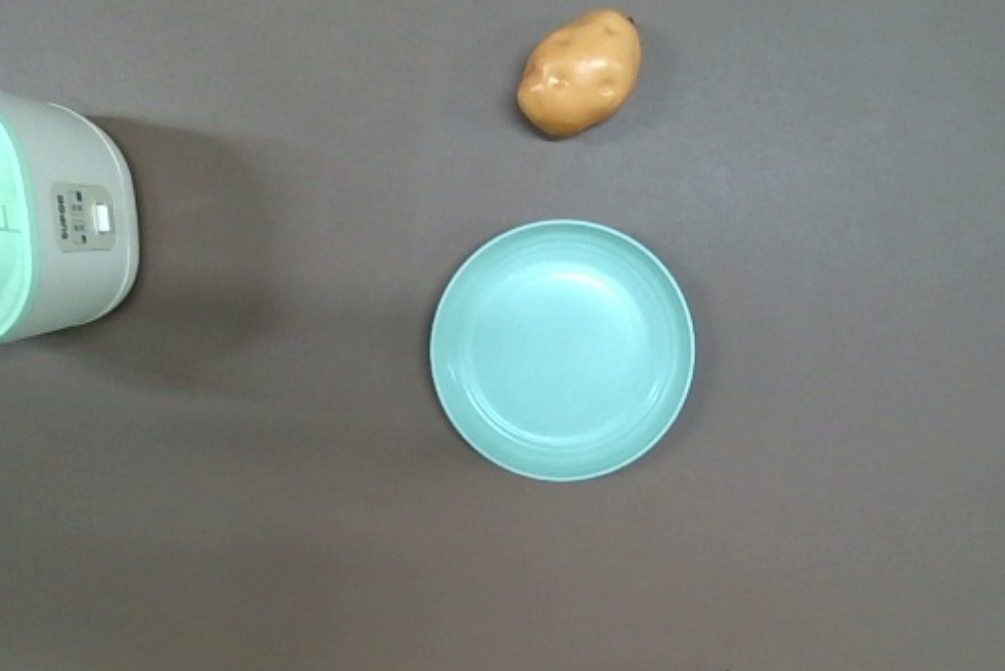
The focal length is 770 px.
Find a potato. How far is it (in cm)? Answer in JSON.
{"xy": [582, 72], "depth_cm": 50.3}
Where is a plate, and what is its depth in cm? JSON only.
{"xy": [564, 331], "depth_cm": 58.6}
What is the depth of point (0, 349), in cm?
61.4
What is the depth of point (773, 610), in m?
0.640
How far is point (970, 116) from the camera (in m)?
0.550
